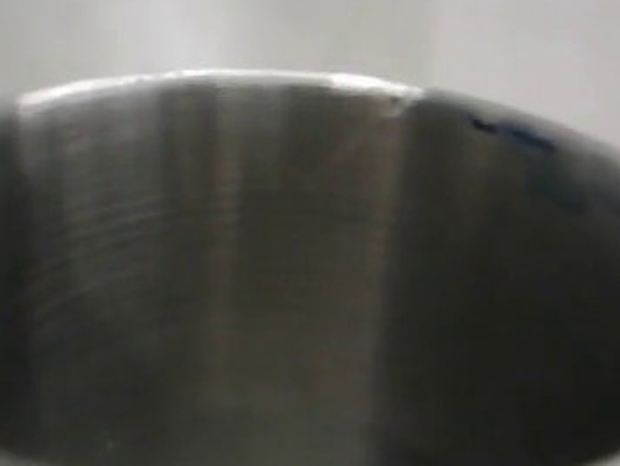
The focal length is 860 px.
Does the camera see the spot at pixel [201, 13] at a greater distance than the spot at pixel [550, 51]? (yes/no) no
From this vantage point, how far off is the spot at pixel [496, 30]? 32.3 cm
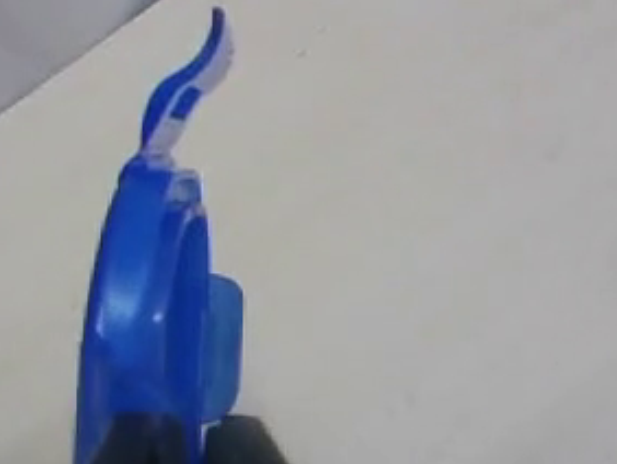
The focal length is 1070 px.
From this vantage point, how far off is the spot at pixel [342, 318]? 45.0 cm
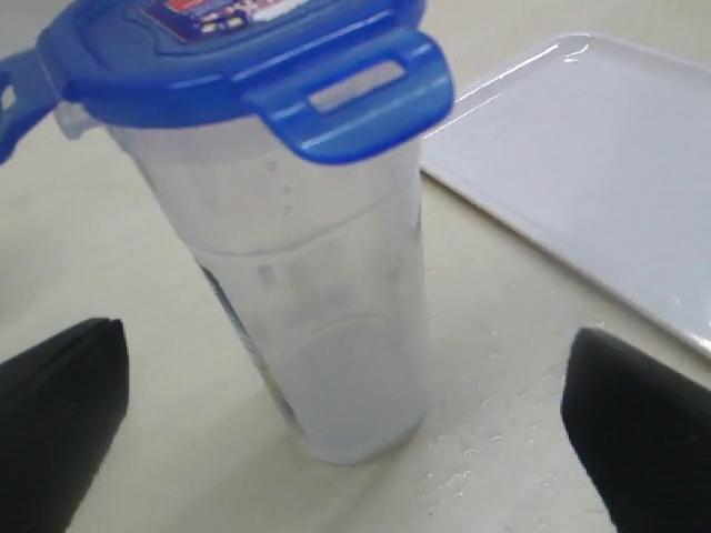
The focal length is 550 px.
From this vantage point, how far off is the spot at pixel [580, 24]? 38.0 cm
